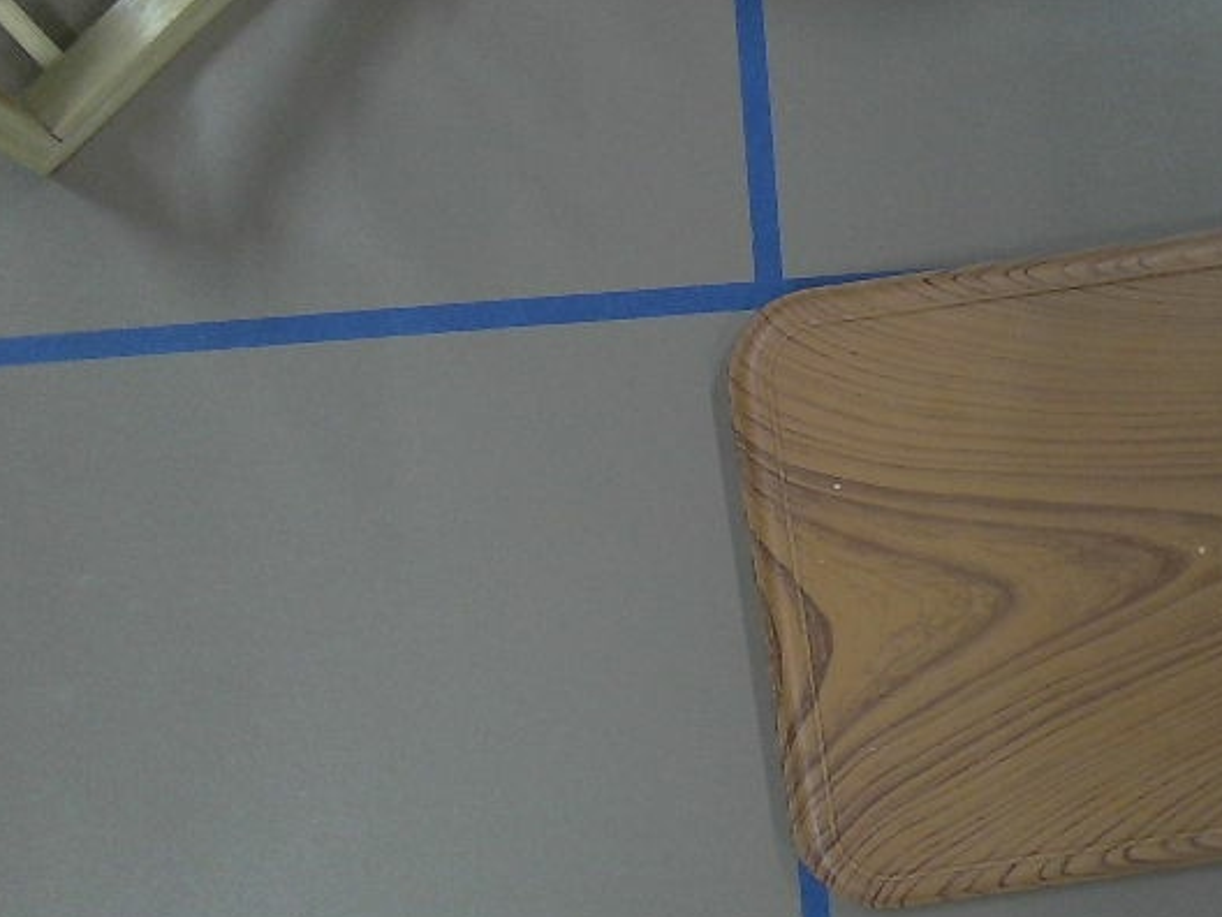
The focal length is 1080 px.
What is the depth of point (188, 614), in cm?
38.5
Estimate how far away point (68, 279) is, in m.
0.385
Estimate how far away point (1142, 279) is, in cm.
37.2
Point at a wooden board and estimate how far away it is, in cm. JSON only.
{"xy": [1093, 510], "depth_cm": 37.1}
